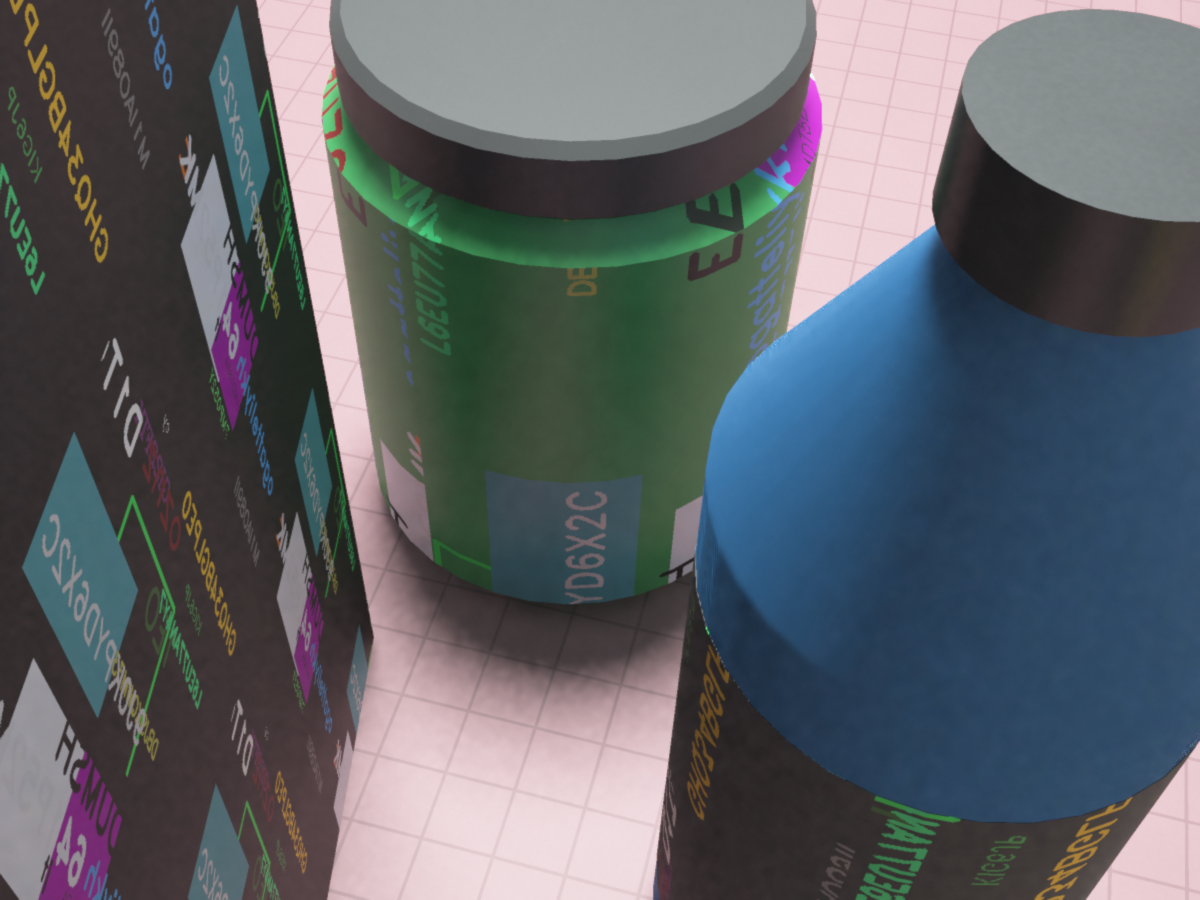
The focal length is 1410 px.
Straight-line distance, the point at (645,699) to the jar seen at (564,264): 102 mm.
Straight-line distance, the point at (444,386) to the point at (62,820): 130 mm.
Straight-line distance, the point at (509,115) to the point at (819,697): 103 mm.
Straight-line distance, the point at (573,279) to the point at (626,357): 21 mm.
